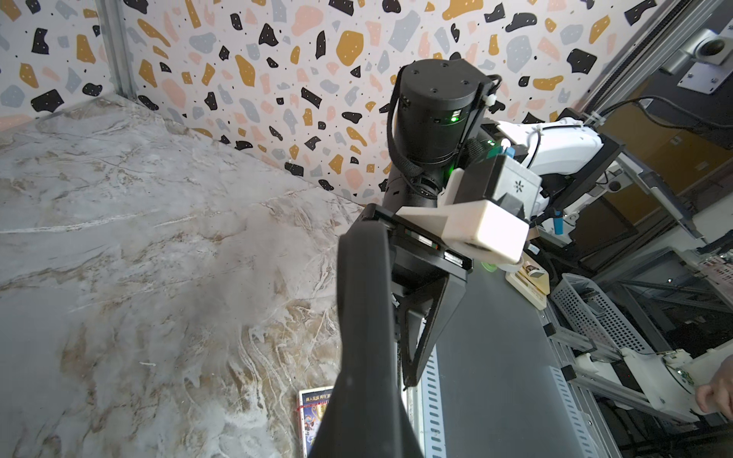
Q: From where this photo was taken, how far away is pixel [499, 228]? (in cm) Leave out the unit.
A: 12.2
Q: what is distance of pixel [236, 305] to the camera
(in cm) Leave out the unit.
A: 41.5
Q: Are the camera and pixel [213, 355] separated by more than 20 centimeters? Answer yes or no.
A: yes
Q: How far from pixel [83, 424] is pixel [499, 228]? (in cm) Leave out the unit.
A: 43.5
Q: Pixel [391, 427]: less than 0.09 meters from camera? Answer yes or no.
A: yes
